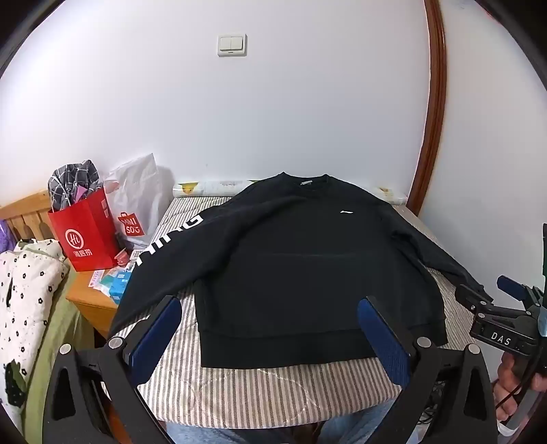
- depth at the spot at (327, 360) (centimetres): 29
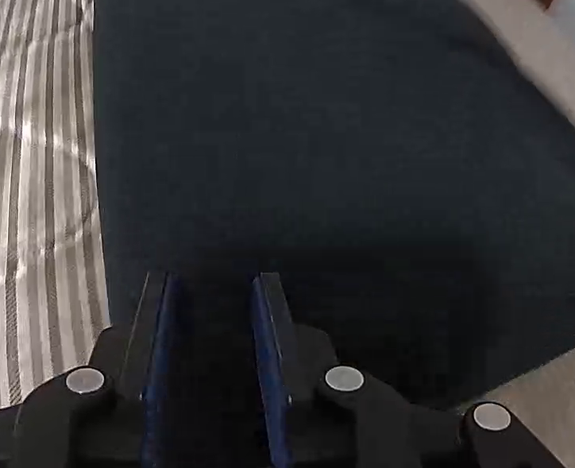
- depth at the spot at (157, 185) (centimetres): 15
